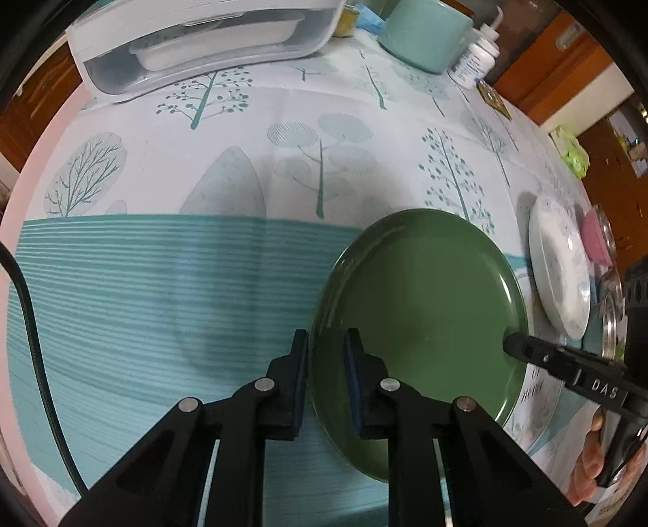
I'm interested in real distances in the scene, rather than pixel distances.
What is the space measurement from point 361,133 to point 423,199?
7.2 cm

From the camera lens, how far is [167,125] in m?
0.141

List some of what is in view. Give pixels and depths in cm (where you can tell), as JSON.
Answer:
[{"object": "dark green plate", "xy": [420, 307], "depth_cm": 14.5}, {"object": "white bottle", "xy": [476, 61]}, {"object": "pink bowl", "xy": [597, 238]}, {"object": "white lidded container", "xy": [202, 40]}, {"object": "teal pot", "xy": [425, 34]}]

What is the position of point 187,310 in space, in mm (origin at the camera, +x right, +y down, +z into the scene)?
(-73, 19, 119)

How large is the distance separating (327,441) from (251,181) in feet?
0.533

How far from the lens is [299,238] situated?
0.143 m

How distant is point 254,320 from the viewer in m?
0.127

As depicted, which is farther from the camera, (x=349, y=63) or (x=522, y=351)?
(x=349, y=63)

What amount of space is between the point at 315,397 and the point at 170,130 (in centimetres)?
20.5

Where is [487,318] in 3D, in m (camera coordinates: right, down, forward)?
(0.123, 0.033, 0.155)

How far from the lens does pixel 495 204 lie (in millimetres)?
198

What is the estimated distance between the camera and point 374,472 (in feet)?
0.333

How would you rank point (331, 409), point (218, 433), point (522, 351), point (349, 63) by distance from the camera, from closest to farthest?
point (218, 433)
point (331, 409)
point (522, 351)
point (349, 63)

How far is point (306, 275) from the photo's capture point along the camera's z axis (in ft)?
0.456

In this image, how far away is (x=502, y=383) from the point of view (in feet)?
0.463

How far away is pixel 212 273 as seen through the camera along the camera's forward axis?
12.7 centimetres

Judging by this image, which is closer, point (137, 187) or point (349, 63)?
point (137, 187)

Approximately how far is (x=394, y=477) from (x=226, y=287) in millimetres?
116
